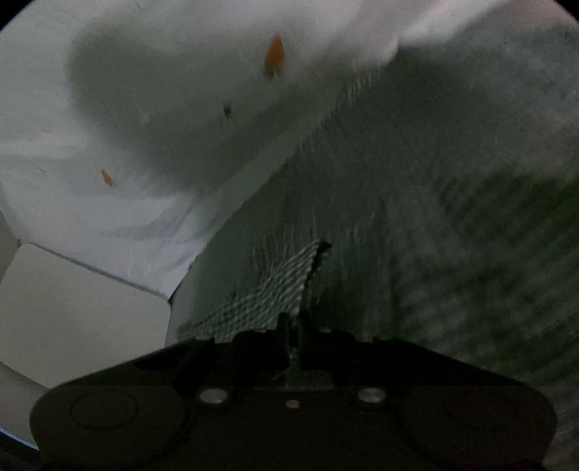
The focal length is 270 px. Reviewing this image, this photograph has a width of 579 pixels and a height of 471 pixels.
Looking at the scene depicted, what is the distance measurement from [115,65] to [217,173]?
25.9 cm

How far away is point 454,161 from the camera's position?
0.19 meters

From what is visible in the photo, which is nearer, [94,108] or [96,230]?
[94,108]

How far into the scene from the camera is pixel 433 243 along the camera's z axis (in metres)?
0.18

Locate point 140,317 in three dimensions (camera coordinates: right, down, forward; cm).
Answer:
(-46.7, 19.6, 69.5)

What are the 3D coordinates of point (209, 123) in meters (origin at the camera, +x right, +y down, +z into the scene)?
(-0.130, -0.193, 0.356)

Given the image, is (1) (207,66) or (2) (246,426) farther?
(1) (207,66)

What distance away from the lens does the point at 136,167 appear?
1.294 ft

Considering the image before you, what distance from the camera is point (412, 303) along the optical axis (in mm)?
179

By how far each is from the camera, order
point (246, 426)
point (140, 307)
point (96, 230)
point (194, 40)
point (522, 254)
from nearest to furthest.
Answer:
point (246, 426) < point (522, 254) < point (194, 40) < point (96, 230) < point (140, 307)

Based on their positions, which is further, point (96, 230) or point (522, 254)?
point (96, 230)

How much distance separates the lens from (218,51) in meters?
0.27

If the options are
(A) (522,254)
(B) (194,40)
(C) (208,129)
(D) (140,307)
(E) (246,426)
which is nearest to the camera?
(E) (246,426)

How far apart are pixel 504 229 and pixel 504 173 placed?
0.04 meters

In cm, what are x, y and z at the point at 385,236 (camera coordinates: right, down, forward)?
(7.7, -1.3, 22.4)

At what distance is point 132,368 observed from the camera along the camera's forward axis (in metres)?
0.06

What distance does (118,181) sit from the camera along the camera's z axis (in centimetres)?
41.2

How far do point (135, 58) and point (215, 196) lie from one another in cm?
28.9

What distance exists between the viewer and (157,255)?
1.990 ft

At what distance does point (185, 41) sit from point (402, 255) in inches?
14.46

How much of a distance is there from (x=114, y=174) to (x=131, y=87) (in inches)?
6.93

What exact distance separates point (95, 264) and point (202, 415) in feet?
2.63

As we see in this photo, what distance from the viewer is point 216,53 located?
0.901 ft
